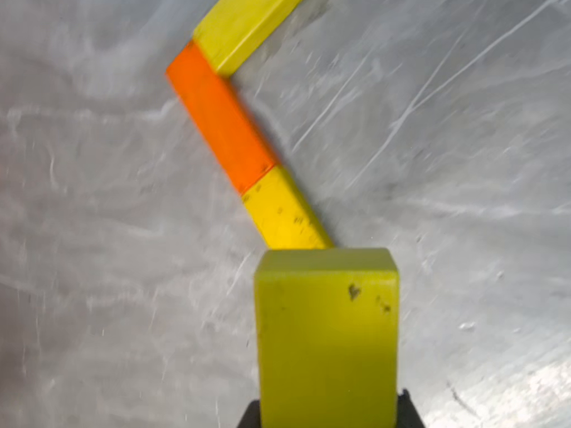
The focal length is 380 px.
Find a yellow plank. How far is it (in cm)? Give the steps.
Position in the image: (283, 217)
Edges: (260, 234), (307, 204)
Size in pixels = √((307 − 260)² + (234 − 204)²) = 56 px
Physical size ≈ 3.3 cm
Distance = focal length × physical size ÷ size in pixels = 380 × 3.3 ÷ 56 = 22.4 cm
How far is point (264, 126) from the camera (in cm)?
22.9
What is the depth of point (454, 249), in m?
0.198
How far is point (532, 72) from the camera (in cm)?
18.1
